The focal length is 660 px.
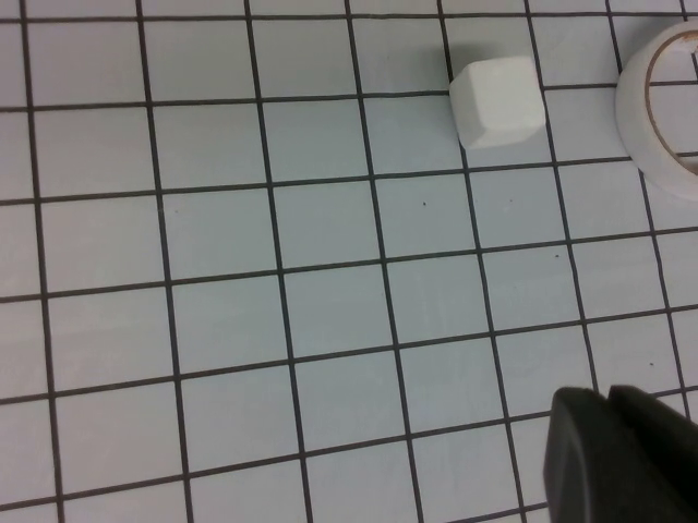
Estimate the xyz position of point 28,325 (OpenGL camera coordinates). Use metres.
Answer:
(-0.144, -0.026, -0.299)

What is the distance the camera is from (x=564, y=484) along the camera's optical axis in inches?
3.89

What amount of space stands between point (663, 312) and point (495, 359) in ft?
0.36

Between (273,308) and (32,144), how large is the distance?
137 mm

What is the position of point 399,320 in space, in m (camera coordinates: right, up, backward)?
(0.025, -0.028, -0.344)

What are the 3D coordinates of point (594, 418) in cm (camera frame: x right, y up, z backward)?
(3.6, -2.3, -10.0)

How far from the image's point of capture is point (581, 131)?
0.40m

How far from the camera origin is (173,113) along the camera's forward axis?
1.096 feet

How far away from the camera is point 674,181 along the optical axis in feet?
1.29

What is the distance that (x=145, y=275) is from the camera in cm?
31.5

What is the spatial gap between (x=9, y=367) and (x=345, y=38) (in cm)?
23.7

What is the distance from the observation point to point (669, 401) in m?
0.38

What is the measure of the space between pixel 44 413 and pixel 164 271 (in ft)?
0.27

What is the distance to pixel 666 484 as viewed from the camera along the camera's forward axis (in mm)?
83

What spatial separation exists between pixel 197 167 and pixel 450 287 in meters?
0.14

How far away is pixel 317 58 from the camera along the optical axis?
361mm

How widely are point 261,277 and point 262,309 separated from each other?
0.02m

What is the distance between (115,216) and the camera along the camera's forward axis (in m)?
0.32
